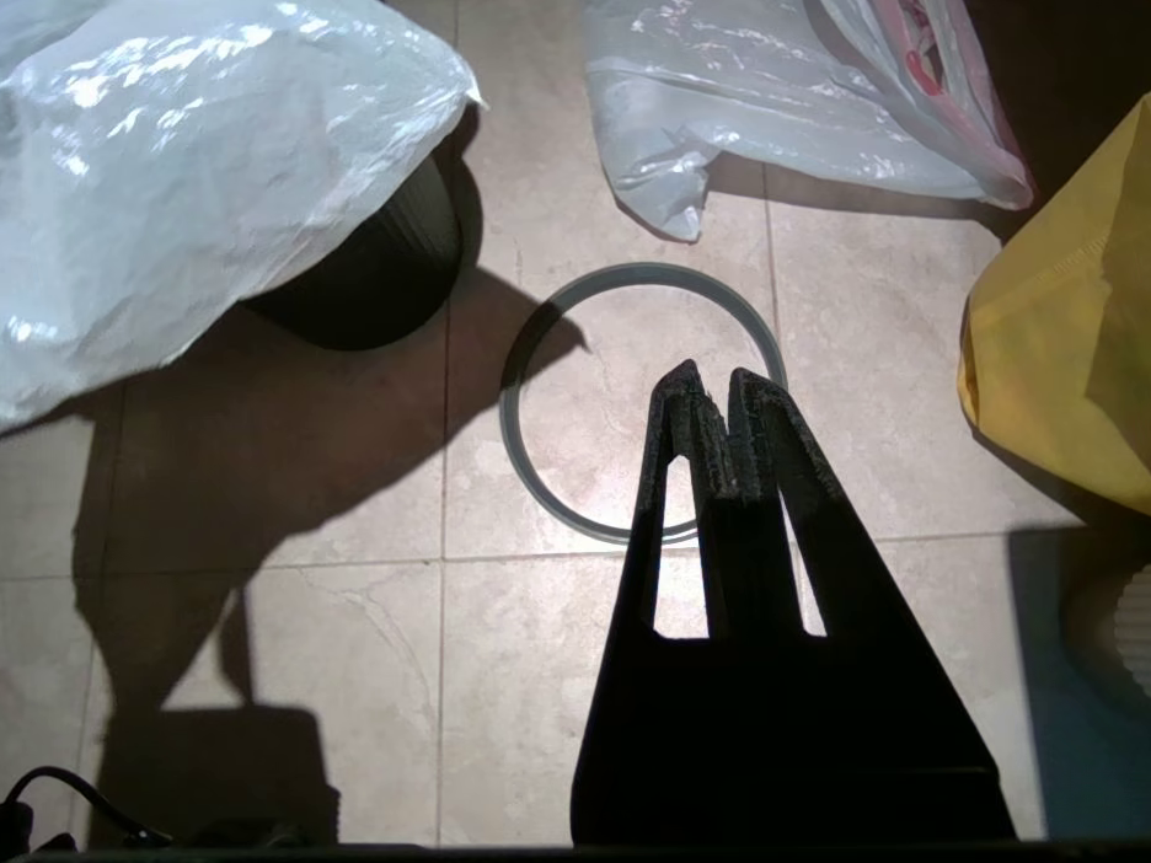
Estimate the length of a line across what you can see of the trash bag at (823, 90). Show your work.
Actual size ≈ 34.5 cm
Edges: (593, 114), (988, 74)
Size in pixels = √((988 − 593)² + (114 − 74)²) = 397 px
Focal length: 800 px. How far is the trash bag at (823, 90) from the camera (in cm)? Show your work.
Distance = focal length × actual size ÷ size in pixels = 800 × 34.5 ÷ 397 = 69.5 cm
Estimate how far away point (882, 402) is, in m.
0.708
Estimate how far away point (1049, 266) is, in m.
0.570
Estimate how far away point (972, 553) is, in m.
0.677
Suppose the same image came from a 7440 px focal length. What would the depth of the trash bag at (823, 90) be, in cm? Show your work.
Distance = focal length × actual size ÷ size in pixels = 7440 × 34.5 ÷ 397 = 646.5 cm
